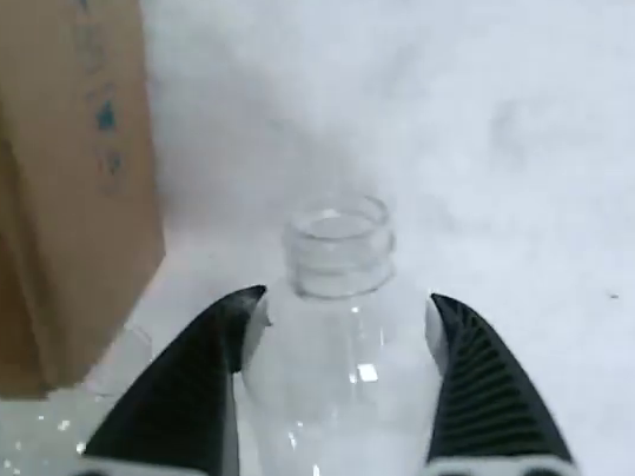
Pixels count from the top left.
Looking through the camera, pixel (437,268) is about 5.5 in away.
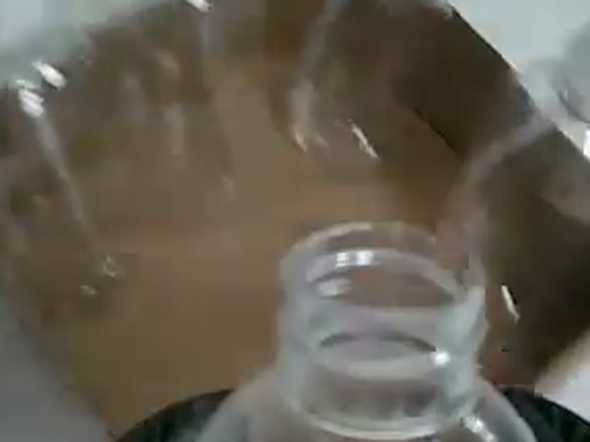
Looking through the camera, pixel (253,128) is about 12.8 in away.
